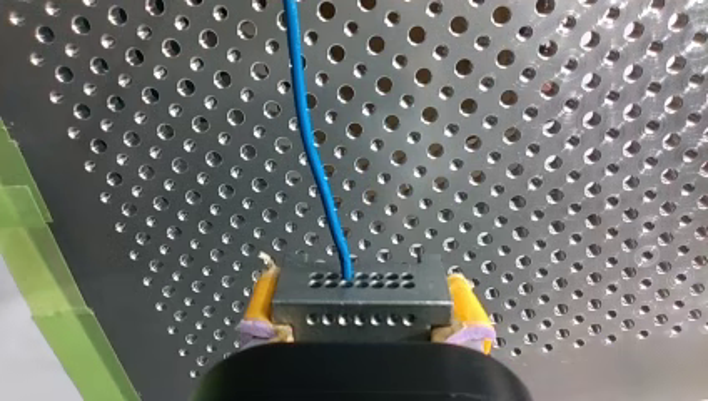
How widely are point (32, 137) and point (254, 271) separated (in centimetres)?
14.3

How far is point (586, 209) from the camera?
28.4cm

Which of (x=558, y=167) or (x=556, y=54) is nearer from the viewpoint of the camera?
(x=556, y=54)

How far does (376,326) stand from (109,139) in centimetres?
21.3

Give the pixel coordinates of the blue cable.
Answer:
(311, 154)

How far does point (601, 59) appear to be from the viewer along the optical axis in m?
0.246

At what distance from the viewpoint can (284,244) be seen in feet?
1.004

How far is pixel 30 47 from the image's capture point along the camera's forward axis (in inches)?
10.04

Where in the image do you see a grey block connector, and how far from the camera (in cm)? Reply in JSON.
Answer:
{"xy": [359, 294], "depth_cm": 13.2}

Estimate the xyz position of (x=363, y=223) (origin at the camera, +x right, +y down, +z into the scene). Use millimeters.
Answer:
(4, 5, 293)

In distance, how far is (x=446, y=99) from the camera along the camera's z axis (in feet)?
0.847

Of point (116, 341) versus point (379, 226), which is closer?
point (379, 226)

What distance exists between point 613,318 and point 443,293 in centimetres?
23.7

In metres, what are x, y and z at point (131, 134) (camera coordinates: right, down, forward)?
(-0.123, -0.044, 0.277)

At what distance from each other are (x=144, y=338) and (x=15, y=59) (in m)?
0.187

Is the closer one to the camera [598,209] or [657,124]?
[657,124]

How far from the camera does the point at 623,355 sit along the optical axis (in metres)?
0.332

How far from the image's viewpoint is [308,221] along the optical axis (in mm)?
295

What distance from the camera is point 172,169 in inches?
11.14
